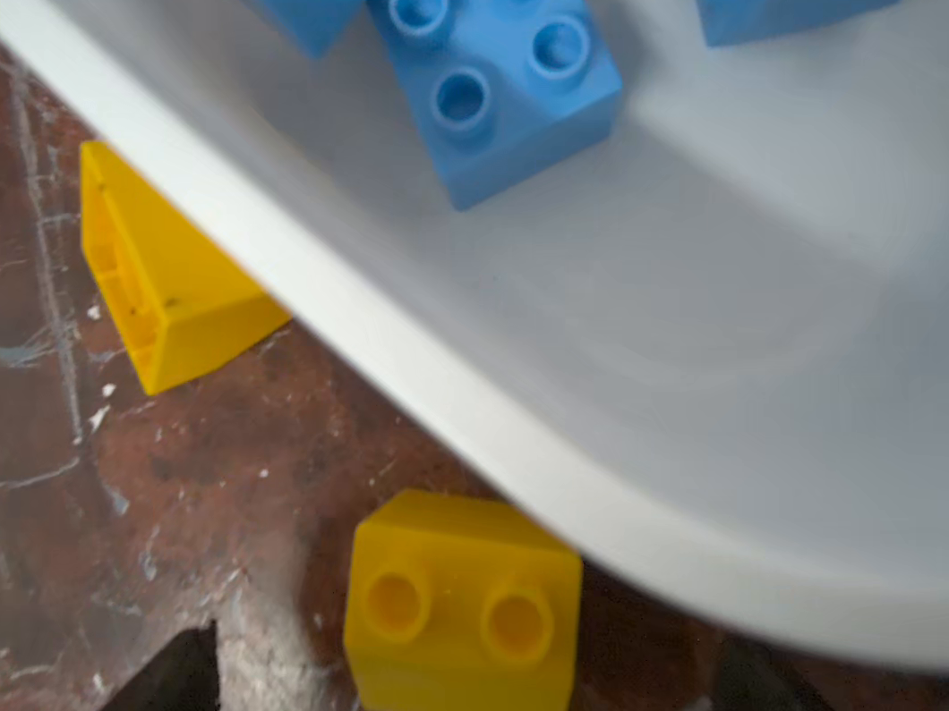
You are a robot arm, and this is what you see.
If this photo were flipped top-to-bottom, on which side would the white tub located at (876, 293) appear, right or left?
right

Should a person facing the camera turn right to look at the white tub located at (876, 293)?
no

